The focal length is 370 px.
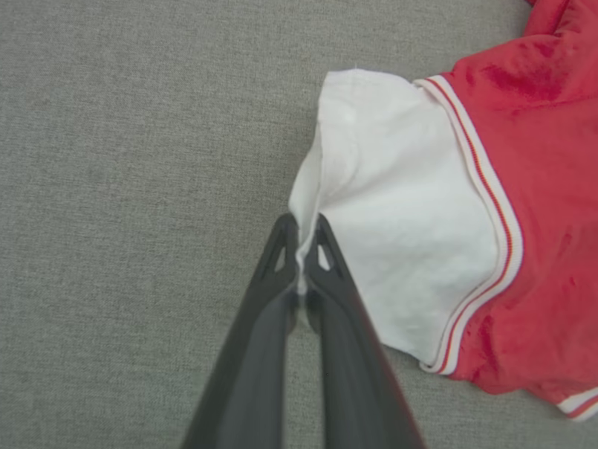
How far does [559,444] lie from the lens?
18.4 cm

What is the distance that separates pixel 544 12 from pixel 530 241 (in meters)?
0.163

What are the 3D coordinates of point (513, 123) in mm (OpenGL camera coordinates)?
(120, 57, -202)

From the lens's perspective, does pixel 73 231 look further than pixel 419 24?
No

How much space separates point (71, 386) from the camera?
16.1cm

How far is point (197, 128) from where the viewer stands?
0.190 m

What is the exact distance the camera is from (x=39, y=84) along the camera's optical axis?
0.187 meters

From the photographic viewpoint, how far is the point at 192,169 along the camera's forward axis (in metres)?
0.184

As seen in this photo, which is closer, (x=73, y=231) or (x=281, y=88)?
(x=73, y=231)

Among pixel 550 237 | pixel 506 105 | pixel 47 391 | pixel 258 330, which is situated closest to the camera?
pixel 258 330

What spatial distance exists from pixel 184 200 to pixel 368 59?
0.451ft

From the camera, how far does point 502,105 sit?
21.2 cm

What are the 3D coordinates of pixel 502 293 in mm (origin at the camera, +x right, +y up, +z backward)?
(94, -31, -171)

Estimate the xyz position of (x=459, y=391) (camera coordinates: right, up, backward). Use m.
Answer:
(0.078, -0.081, -0.183)

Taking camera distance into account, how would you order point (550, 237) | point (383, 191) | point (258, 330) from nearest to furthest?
point (258, 330)
point (383, 191)
point (550, 237)

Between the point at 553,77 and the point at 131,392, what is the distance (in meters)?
0.284

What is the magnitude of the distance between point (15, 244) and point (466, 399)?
229 millimetres

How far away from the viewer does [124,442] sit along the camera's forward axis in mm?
163

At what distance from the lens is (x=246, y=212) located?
0.183 meters

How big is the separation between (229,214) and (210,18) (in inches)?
4.92

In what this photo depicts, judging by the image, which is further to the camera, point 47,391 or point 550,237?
point 550,237

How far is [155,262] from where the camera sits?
0.174m

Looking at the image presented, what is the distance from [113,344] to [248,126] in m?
0.126
